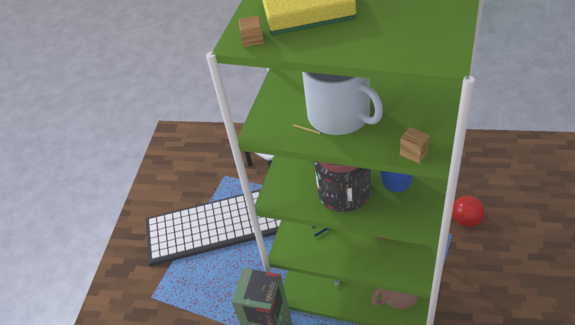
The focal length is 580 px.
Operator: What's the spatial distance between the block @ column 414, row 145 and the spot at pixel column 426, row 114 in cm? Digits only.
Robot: 9.5
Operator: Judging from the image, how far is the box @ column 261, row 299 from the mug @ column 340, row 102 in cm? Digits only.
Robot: 39.8
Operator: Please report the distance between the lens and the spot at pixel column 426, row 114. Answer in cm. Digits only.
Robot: 81.1
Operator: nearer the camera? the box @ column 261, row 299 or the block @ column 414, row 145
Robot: block
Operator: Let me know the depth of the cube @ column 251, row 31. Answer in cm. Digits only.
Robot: 68.2
